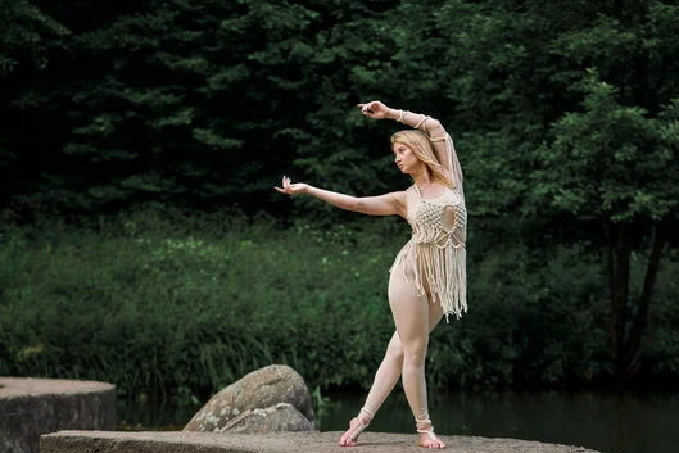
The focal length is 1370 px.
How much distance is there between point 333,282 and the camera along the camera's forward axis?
67.1 ft

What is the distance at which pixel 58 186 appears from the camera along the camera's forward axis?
83.7ft

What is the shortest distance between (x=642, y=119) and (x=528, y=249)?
3659mm

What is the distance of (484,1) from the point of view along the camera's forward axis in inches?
811

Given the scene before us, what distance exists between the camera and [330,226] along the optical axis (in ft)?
82.9

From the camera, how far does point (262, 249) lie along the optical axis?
2235 cm

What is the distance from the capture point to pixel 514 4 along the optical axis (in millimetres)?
19903

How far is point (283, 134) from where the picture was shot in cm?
2708

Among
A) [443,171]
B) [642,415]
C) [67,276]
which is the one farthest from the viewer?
[67,276]

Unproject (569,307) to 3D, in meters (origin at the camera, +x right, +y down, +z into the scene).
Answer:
(3.43, 1.21, 20.37)

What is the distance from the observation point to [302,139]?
91.1 ft

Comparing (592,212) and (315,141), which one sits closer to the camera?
(592,212)

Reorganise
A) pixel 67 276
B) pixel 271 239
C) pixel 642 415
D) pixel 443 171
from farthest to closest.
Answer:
pixel 271 239 > pixel 67 276 > pixel 642 415 > pixel 443 171

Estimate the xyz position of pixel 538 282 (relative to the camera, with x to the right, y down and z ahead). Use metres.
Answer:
(2.98, 0.85, 20.45)

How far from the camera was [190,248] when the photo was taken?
21493 millimetres

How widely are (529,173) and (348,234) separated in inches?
230

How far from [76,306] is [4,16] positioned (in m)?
5.57

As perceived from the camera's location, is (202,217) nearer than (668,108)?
No

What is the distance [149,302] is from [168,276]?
1696mm

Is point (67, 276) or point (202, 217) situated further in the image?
point (202, 217)

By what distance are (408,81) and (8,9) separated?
769cm

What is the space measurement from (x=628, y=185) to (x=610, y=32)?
2.01 meters

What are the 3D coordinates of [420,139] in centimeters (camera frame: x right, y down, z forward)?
(50, -54, 848)
